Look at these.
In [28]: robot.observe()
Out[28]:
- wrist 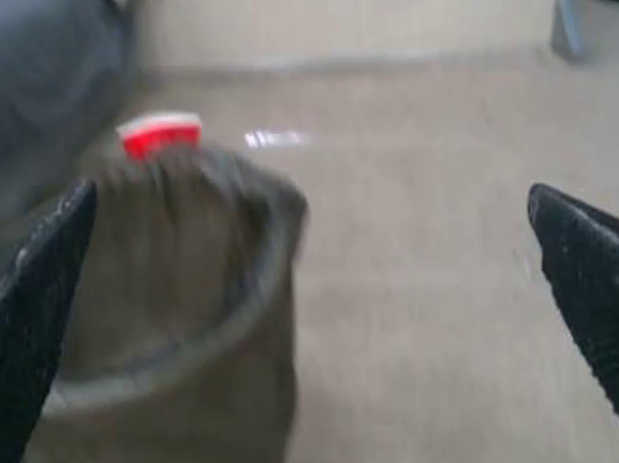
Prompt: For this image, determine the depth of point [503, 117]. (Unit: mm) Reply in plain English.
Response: The depth of point [503, 117] is 1157mm.

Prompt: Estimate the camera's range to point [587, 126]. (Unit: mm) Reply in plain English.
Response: The z-distance from the camera to point [587, 126] is 1110mm.

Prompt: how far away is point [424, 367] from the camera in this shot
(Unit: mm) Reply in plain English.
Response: Point [424, 367] is at a depth of 646mm.

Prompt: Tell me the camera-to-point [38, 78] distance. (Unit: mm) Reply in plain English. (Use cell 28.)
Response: Relative to the camera, point [38, 78] sits at a depth of 895mm.

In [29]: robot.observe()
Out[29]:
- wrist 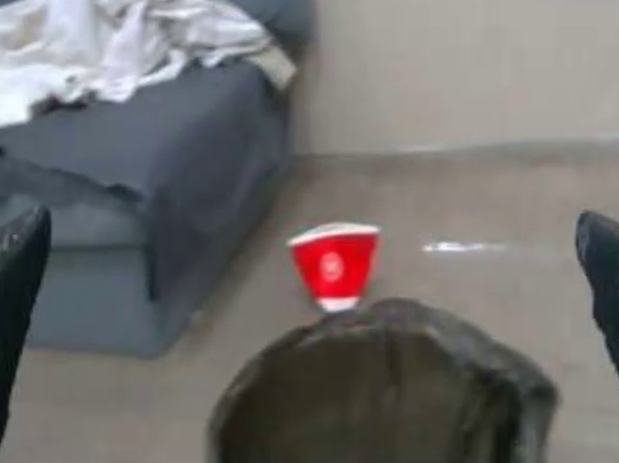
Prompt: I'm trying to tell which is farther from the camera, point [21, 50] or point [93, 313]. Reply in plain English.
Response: Between point [93, 313] and point [21, 50], the one that lies farther from the camera is point [21, 50].

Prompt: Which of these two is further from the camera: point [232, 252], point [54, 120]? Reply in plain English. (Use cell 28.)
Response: In terms of distance to the camera, between point [232, 252] and point [54, 120] the larger belongs to point [54, 120].

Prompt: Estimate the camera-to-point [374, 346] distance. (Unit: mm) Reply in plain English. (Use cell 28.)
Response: The camera sees point [374, 346] at a depth of 673mm.

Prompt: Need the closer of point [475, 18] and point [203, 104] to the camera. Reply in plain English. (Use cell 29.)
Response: Depth-wise, of point [475, 18] and point [203, 104], the nearer is point [203, 104].

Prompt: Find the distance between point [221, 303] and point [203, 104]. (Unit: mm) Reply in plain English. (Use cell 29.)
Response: The straight-line distance between point [221, 303] and point [203, 104] is 276mm.

